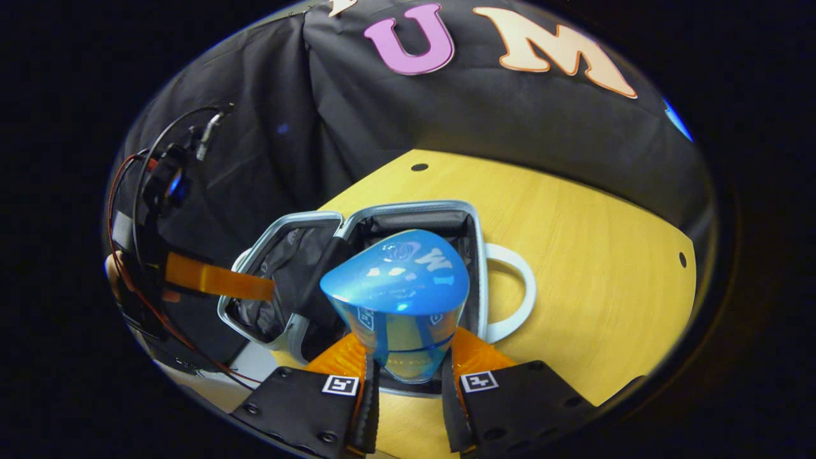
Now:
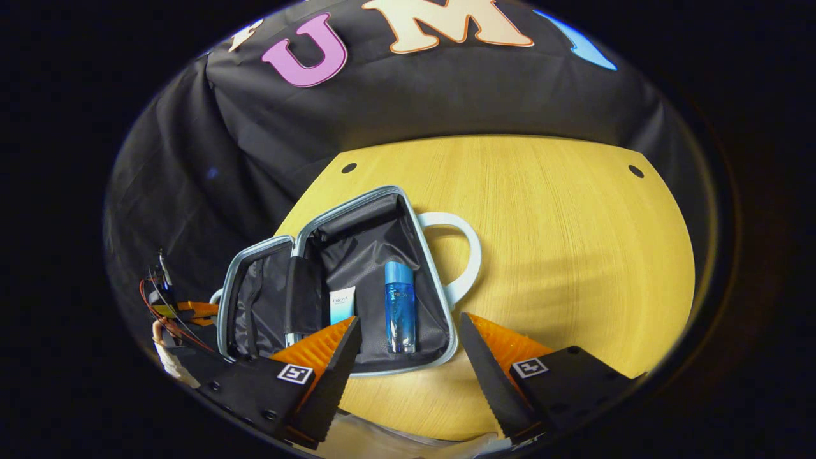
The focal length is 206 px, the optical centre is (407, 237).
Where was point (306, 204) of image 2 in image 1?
[366, 189]
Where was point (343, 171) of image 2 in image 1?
[412, 168]
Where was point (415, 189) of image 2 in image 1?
[482, 213]
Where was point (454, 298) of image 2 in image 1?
[492, 338]
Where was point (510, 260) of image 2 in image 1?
[550, 317]
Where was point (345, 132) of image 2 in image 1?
[426, 130]
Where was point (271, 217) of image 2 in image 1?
[326, 189]
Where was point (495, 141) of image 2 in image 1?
[573, 188]
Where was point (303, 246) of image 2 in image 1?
[351, 230]
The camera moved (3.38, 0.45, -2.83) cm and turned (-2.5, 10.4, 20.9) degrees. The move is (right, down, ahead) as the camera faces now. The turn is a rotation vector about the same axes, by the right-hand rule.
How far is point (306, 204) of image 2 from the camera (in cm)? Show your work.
Same point in image 1: (366, 189)
Lens distortion: too large to triangulate
Depth by eye ~ 58.4 cm
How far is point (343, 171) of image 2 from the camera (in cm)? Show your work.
Same point in image 1: (412, 168)
Lens distortion: too large to triangulate
Depth by eye ~ 63.8 cm
